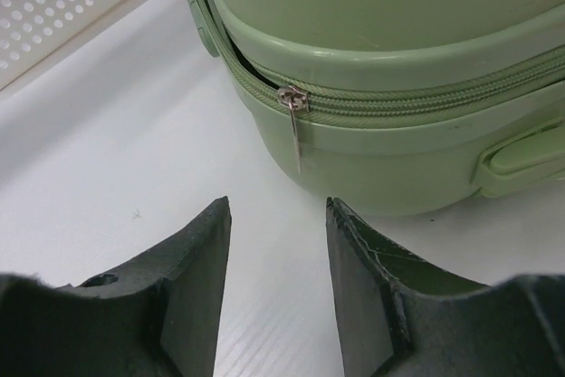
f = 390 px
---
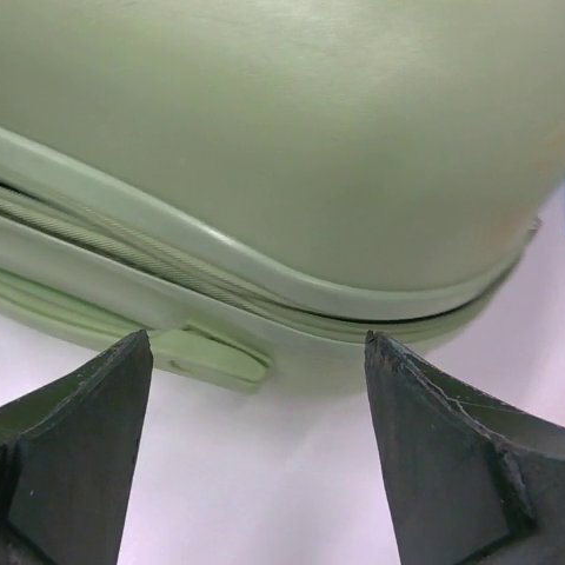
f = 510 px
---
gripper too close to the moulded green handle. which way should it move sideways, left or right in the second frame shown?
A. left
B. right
B.

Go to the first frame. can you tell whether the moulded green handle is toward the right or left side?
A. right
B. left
A.

